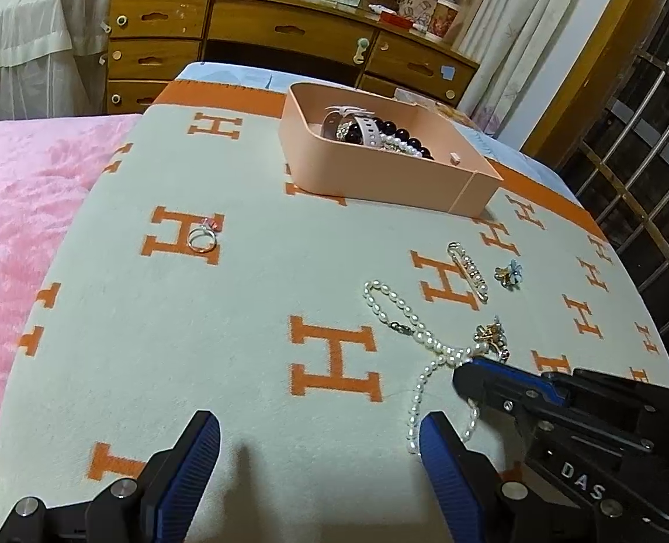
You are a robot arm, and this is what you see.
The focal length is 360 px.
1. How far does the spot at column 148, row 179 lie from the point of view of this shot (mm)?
226 millimetres
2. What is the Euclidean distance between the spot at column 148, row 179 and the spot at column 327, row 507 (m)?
0.233 metres
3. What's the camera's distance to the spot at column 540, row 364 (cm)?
22.4 centimetres
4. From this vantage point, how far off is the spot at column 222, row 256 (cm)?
19.9 centimetres
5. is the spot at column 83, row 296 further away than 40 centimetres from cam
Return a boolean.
False
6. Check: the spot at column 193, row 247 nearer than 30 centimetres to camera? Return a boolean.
True
